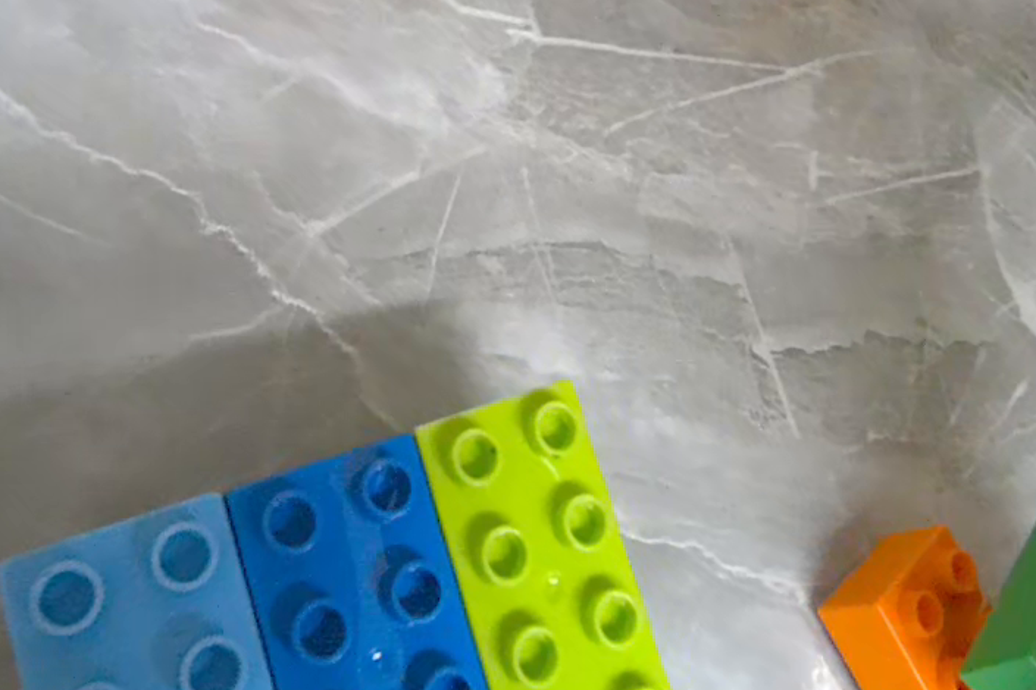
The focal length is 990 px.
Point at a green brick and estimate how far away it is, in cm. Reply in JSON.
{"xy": [567, 646], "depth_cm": 16.8}
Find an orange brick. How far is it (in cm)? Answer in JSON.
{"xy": [900, 615], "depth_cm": 21.8}
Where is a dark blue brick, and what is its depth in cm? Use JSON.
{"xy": [341, 536], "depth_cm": 15.8}
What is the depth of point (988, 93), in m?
0.31
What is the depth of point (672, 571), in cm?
22.3
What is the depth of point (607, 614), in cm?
17.2
